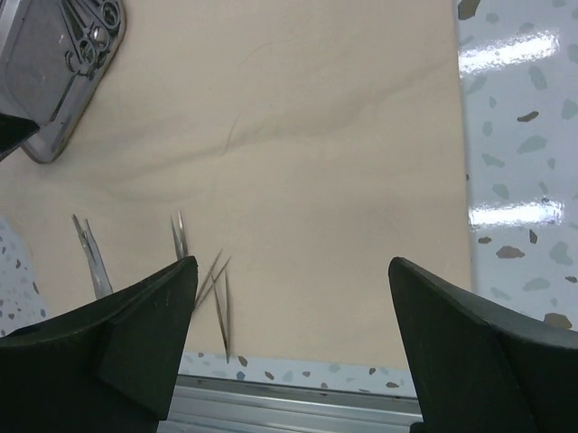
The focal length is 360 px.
- depth order point 455,394 vs point 408,98 - farther: Point 408,98.
- point 342,405 depth value: 407 mm.
- measured depth of point 237,75: 341 mm.
- camera distance point 413,241 minus point 46,351: 267 mm.
- point 280,404 range from camera: 440 mm.
